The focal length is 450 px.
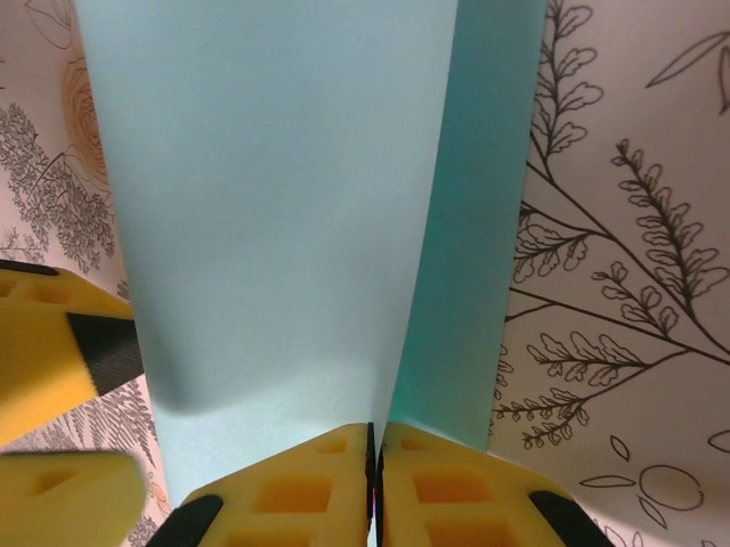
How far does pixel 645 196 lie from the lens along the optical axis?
0.064m

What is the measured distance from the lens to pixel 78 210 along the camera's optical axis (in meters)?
0.165

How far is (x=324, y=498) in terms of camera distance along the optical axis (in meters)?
0.072

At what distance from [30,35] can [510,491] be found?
0.189 meters

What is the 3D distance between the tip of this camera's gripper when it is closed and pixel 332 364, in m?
0.021

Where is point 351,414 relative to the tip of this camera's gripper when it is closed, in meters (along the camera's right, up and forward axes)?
(-0.005, 0.002, 0.014)

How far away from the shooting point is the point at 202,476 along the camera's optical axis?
141 millimetres

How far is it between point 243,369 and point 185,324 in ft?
0.067

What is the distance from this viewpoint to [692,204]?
0.201 feet

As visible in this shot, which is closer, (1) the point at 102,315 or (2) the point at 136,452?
(1) the point at 102,315

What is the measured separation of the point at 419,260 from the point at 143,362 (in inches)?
3.67

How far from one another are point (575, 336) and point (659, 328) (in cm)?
1.3

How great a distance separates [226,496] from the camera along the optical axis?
0.063m

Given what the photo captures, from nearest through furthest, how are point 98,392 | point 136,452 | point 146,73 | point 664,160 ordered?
point 664,160 → point 146,73 → point 98,392 → point 136,452

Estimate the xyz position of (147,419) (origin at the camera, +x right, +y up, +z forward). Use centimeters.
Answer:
(-9.4, -6.3, 18.9)

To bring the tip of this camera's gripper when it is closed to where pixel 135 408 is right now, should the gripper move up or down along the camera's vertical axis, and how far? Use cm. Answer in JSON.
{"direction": "down", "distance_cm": 2.3}

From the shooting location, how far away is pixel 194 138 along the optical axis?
4.00 inches

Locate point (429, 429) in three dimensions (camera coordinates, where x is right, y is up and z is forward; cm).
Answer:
(1.4, -3.6, 10.1)

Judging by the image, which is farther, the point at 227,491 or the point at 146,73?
the point at 146,73

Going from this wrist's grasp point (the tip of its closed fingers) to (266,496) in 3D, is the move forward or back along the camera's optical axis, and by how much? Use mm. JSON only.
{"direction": "back", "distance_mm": 28}

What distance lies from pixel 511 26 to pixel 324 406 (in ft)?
0.289

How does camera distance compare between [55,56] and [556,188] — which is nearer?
[556,188]

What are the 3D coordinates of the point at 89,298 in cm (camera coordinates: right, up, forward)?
(-8.0, -0.7, 12.6)

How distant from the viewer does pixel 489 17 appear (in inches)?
2.68

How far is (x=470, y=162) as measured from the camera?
0.253 ft

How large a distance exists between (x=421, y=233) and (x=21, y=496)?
83 millimetres

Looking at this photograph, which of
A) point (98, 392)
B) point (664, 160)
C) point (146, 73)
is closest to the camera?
point (664, 160)
